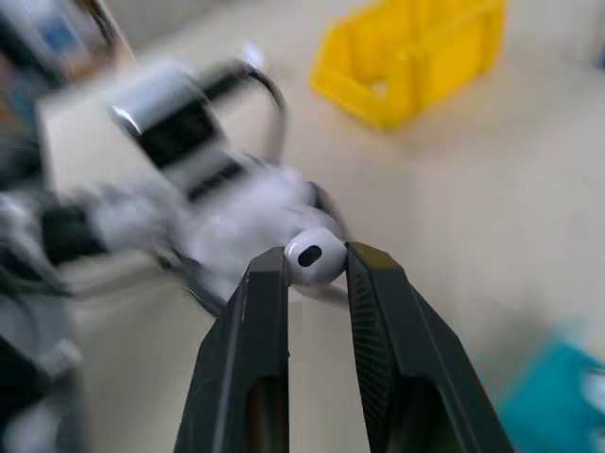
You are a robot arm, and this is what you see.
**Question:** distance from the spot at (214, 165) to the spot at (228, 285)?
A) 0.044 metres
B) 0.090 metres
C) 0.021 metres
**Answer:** B)

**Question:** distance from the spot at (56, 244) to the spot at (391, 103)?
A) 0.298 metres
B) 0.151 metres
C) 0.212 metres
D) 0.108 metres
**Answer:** A)

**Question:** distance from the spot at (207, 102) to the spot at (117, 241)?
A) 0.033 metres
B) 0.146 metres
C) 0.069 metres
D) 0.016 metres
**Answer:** B)

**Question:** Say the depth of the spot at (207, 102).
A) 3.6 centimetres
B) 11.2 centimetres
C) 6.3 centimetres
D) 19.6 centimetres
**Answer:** D)

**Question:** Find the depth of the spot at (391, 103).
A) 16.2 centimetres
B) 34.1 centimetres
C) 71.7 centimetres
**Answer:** B)

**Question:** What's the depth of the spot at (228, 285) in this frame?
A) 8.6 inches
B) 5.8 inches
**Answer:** B)

